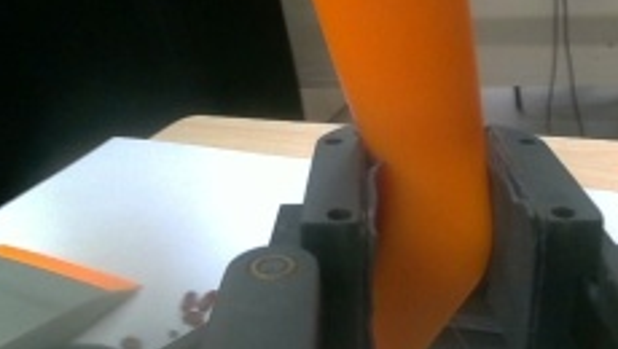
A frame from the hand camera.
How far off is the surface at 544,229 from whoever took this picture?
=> Around 0.072 m.
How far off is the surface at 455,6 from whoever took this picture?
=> Around 0.086 m.
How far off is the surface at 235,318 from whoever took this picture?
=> Around 0.063 m.
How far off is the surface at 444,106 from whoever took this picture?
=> Around 0.087 m.
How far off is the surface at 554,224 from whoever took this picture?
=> Around 0.072 m.
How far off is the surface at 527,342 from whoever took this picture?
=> Around 0.079 m.
